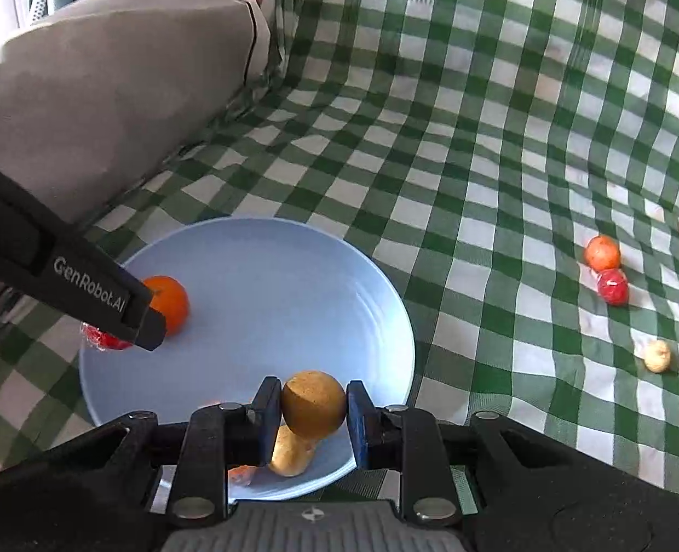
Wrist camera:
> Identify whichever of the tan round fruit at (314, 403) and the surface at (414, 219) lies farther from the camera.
The surface at (414, 219)
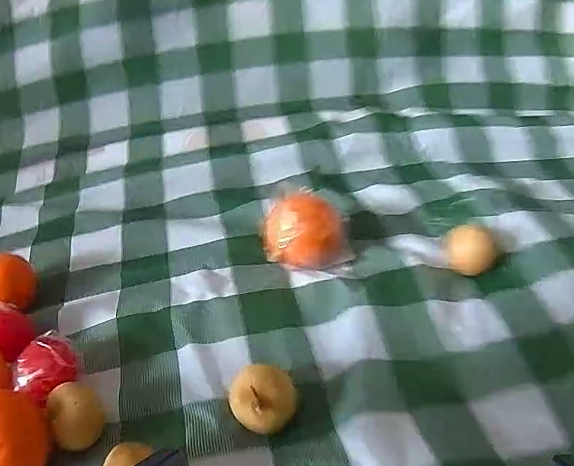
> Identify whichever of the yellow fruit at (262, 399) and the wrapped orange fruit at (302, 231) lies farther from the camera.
The wrapped orange fruit
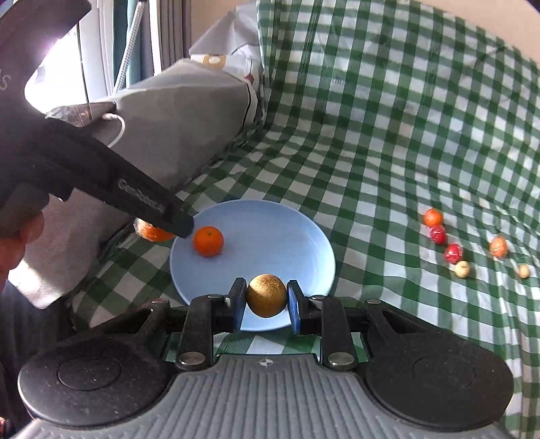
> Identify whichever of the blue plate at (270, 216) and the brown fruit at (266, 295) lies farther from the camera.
The blue plate
